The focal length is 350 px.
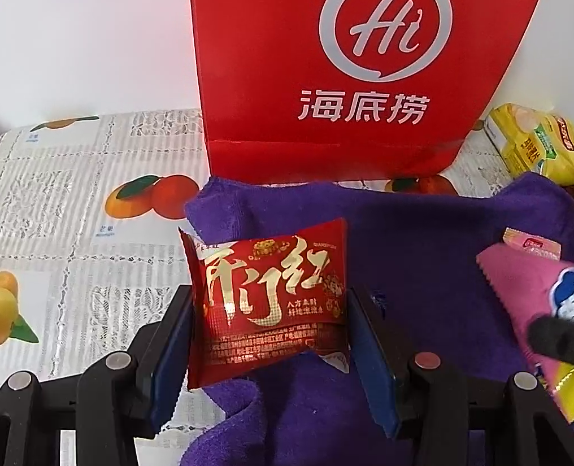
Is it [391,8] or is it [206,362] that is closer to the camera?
[206,362]

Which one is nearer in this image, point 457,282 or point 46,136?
point 457,282

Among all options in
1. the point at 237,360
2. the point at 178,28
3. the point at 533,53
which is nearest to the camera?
the point at 237,360

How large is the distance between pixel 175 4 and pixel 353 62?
0.566 feet

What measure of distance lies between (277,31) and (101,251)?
0.201 meters

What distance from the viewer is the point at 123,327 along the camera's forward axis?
21.3cm

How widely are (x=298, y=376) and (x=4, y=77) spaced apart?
0.404 metres

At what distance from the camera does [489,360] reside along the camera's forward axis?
216 mm

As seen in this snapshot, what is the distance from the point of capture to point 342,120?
23.4 centimetres

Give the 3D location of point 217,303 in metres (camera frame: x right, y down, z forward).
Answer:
(-0.021, 0.022, 0.105)

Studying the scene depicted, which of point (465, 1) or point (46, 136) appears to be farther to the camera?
point (46, 136)

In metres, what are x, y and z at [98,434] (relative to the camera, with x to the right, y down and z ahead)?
(-0.036, 0.040, 0.052)

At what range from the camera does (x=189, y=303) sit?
0.102m

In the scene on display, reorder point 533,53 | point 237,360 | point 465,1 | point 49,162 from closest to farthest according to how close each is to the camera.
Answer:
point 237,360
point 465,1
point 49,162
point 533,53

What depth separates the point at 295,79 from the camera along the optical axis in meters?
0.201

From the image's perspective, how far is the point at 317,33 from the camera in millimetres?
172

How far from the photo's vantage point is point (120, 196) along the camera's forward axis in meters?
0.271

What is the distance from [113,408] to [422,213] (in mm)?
248

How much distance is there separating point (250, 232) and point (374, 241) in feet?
0.307

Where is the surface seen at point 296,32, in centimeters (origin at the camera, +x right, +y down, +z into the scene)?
(0.7, -11.2, 17.1)

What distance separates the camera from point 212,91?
8.10 inches

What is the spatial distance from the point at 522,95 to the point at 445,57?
288 millimetres

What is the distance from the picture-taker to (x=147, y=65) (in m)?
0.289
